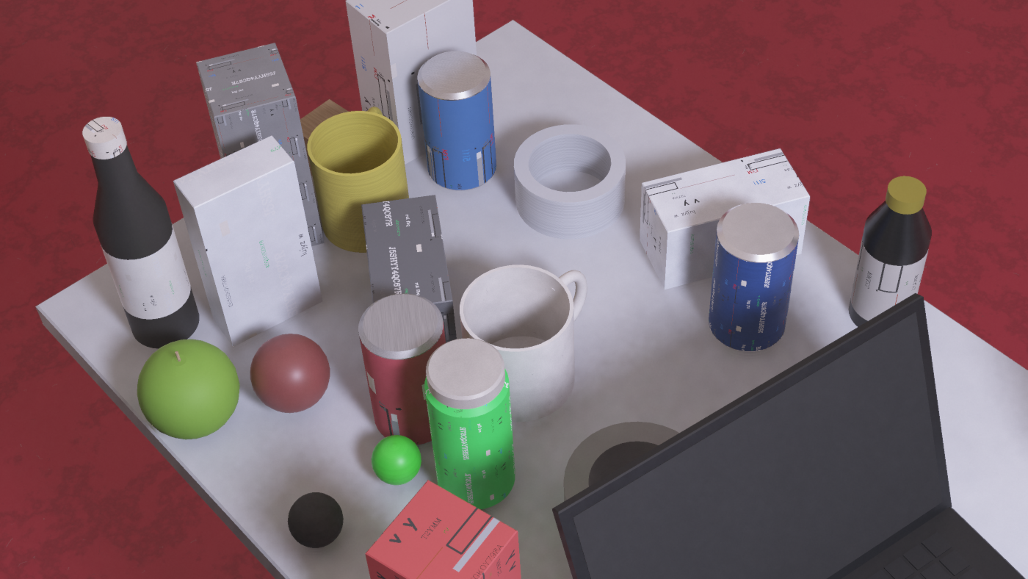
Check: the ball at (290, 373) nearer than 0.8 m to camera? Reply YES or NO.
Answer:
NO
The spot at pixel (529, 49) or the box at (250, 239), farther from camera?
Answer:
The spot at pixel (529, 49)
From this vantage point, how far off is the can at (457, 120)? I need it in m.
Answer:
1.36 m
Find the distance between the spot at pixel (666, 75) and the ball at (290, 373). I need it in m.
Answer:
1.74 m
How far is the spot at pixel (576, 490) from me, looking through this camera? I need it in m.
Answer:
1.15 m
